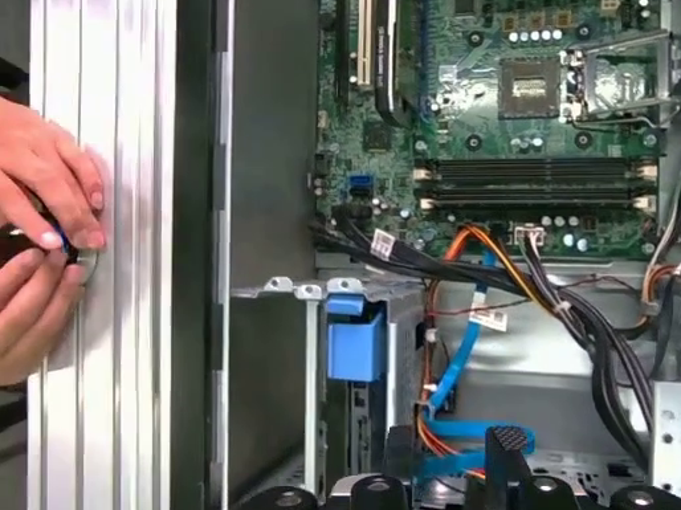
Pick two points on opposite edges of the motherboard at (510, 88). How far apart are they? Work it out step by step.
Real size ≈ 24.2 cm
Edge pixels: (320, 82), (663, 93)
Size in pixels = √((663 - 320)² + (93 - 82)²) = 343 px
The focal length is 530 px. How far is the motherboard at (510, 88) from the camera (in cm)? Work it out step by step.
Depth = focal length · real size / size in pixels = 530 · 24.2 / 343 = 37.4 cm
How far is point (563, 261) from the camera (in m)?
0.369
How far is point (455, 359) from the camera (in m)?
0.327
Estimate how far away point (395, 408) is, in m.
0.257
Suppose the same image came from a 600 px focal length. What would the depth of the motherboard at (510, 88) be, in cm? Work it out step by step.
Depth = focal length · real size / size in pixels = 600 · 24.2 / 343 = 42.3 cm
